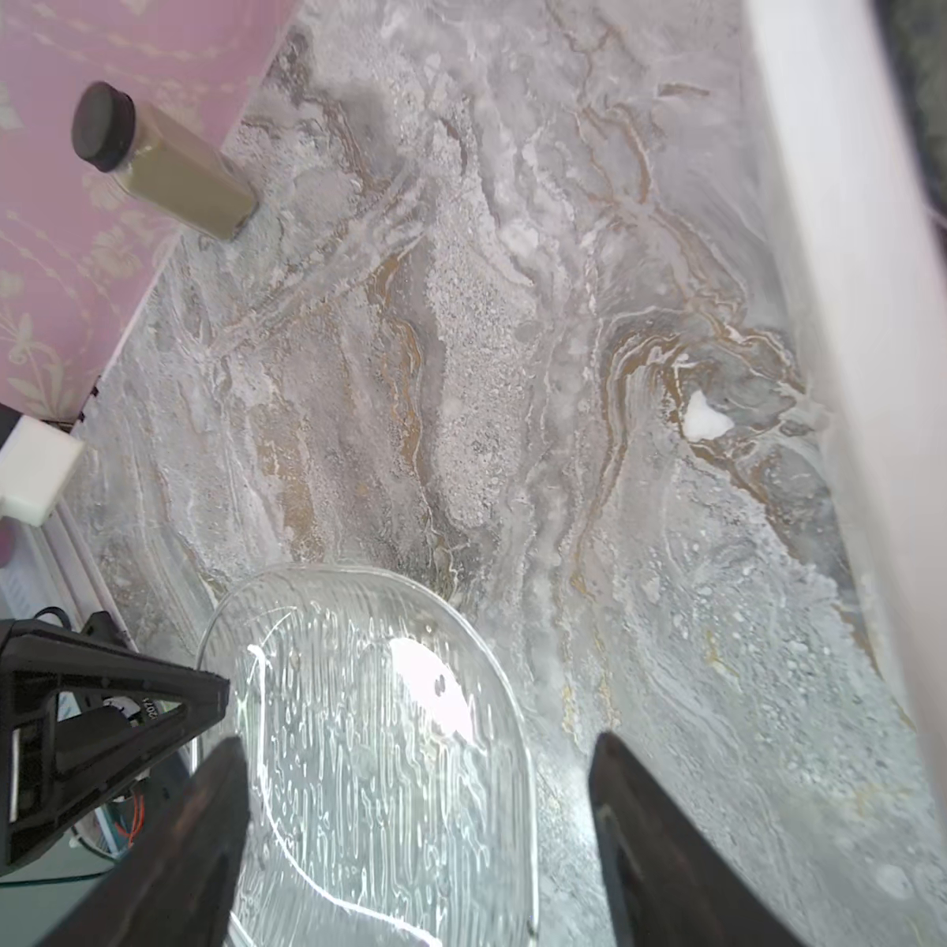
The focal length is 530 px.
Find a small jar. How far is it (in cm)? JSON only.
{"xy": [134, 143], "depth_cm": 31.0}
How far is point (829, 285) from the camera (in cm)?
7.5
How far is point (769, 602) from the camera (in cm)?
22.4
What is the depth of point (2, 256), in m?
0.429
